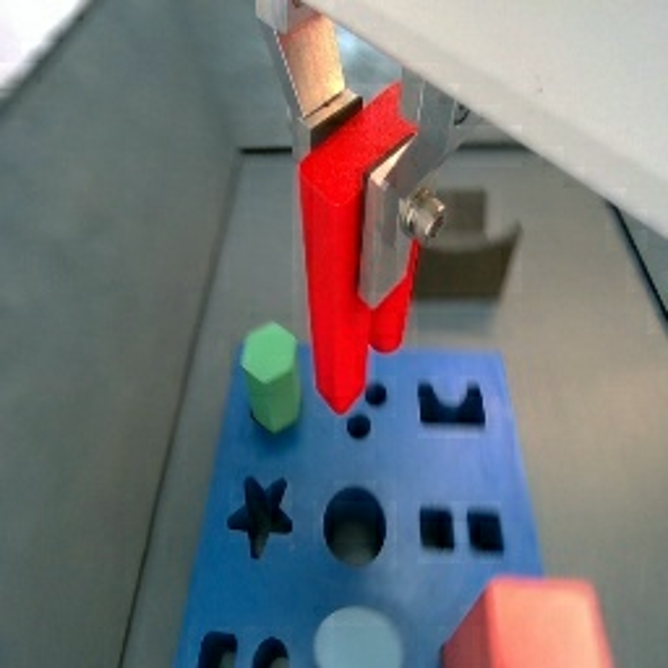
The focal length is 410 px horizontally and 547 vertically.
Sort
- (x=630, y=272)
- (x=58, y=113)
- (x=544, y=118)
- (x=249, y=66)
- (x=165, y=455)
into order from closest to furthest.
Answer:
1. (x=544, y=118)
2. (x=165, y=455)
3. (x=58, y=113)
4. (x=630, y=272)
5. (x=249, y=66)

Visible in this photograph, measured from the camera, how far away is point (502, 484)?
291 mm

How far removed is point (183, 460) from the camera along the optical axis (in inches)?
14.36

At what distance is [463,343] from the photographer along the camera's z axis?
0.42 meters

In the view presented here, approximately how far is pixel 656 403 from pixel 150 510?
1.497 ft

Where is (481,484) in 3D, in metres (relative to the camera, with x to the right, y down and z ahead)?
(0.111, 0.079, 0.292)

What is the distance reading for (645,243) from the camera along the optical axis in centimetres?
45.9

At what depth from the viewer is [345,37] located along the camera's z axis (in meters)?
0.57

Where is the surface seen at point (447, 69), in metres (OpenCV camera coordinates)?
(0.022, -0.037, 0.074)

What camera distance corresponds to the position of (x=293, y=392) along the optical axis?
0.996 ft

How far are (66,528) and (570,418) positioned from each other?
41.7 centimetres

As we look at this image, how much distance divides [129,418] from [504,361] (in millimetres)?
351

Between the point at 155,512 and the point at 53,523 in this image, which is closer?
the point at 53,523

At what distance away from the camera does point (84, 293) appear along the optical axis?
34.9cm

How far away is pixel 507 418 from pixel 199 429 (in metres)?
0.27

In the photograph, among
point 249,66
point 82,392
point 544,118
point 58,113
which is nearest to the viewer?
point 544,118

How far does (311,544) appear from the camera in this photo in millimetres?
276

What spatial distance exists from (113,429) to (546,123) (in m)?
0.35

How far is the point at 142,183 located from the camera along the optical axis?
0.43 metres

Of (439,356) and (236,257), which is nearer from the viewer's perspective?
(439,356)

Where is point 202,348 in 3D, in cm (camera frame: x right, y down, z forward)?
(-12.9, 0.9, 42.6)

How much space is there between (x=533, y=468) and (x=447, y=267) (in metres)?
0.16

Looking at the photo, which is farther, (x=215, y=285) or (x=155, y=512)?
(x=215, y=285)
